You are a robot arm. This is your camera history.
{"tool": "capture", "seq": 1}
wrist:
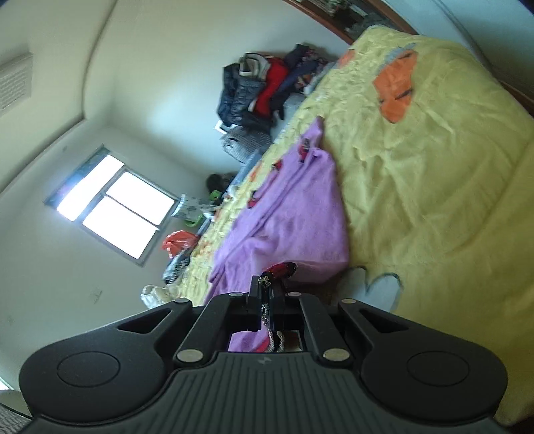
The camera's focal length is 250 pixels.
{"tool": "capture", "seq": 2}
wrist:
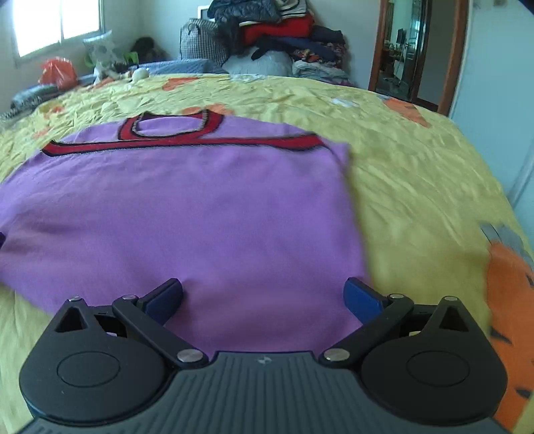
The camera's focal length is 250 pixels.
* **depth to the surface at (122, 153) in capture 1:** 10.1 feet.
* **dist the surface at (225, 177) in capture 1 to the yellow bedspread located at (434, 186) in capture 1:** 11.2 feet.
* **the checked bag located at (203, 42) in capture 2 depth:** 4.8 feet.
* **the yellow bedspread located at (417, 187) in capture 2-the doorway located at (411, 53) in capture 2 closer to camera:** The yellow bedspread.
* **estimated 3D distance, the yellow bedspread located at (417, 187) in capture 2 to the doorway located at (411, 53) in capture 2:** 13.3 feet.
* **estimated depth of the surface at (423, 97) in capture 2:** 9.2 feet.
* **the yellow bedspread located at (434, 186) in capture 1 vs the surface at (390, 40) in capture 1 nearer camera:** The yellow bedspread located at (434, 186) in capture 1.
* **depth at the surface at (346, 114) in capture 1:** 1.3 feet.
